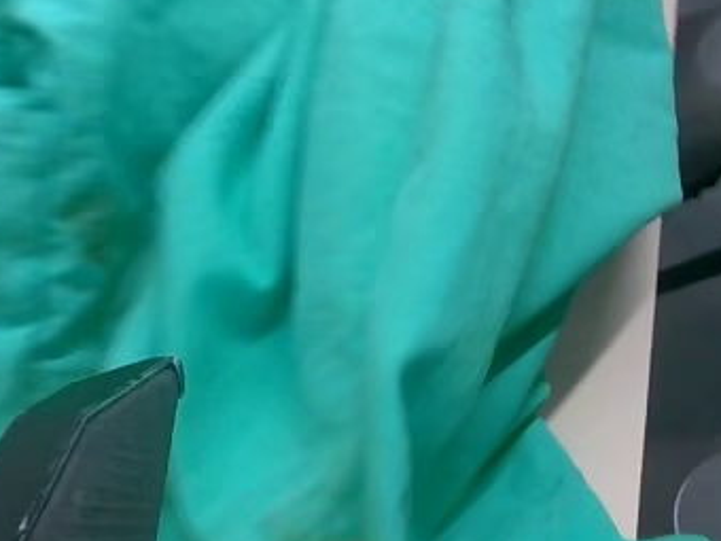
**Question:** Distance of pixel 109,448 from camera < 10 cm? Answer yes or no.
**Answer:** yes

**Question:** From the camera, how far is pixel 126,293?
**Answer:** approximately 16.2 cm

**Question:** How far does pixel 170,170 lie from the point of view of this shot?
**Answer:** approximately 15.9 cm

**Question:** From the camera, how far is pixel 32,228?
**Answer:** approximately 14.9 cm

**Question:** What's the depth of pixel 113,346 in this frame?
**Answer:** approximately 15.8 cm

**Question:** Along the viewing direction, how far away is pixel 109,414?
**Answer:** approximately 7.9 cm

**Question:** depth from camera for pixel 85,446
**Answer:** approximately 7.3 cm

